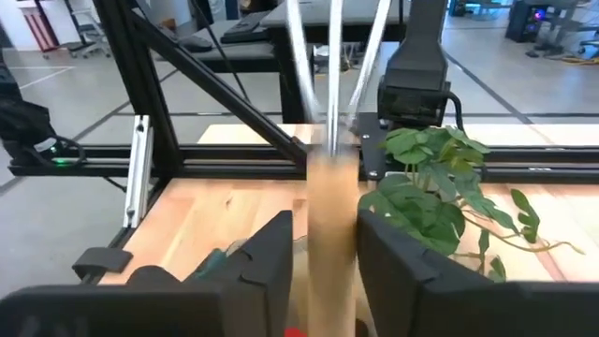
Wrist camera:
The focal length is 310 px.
whats the distance gripper tips -> the wooden-handled hand rake at (329, 178)
Measure in cm. Number only.
=> 2.2
